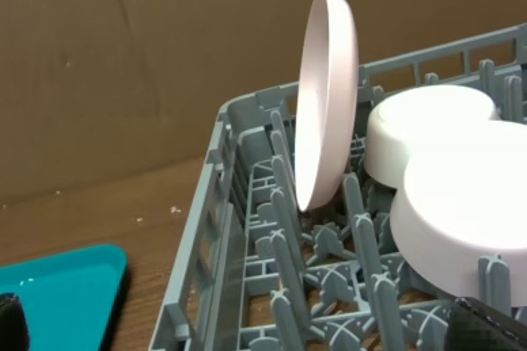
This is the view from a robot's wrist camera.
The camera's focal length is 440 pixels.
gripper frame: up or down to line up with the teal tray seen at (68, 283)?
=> down
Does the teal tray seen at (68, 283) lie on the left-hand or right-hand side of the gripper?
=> left
